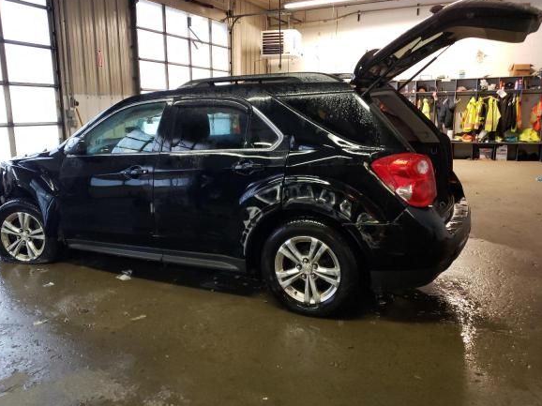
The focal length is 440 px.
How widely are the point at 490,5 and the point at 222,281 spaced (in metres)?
2.54

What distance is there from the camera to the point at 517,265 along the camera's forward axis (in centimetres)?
384

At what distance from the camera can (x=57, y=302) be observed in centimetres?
313

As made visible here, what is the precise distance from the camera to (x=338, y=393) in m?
2.12

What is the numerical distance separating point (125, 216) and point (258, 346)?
148cm

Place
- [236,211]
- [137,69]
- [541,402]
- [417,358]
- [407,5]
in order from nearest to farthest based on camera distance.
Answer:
1. [541,402]
2. [417,358]
3. [236,211]
4. [137,69]
5. [407,5]

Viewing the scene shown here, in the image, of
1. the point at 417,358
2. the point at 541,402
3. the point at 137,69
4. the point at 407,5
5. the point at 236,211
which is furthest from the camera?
the point at 407,5

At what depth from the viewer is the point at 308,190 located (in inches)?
105

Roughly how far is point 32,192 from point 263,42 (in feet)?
32.9

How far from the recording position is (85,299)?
318 cm

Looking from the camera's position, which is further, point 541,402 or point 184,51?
point 184,51

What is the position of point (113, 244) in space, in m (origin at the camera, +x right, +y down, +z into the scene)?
(-1.24, 0.32, 3.45)

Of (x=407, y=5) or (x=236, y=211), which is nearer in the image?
(x=236, y=211)

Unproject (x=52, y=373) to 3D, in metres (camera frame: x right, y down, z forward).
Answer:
(-1.14, 0.89, 2.28)

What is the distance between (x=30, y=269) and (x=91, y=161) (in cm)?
117

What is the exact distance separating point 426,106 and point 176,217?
1077 centimetres

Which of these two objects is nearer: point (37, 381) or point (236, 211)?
point (37, 381)

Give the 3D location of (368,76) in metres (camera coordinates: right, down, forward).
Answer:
(0.60, -0.78, 2.74)

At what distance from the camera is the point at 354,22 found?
1303cm

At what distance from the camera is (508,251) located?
4.21 metres

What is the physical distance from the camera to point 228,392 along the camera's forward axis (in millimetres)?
2120

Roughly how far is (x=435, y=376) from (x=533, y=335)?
83 cm

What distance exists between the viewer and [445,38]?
8.92ft
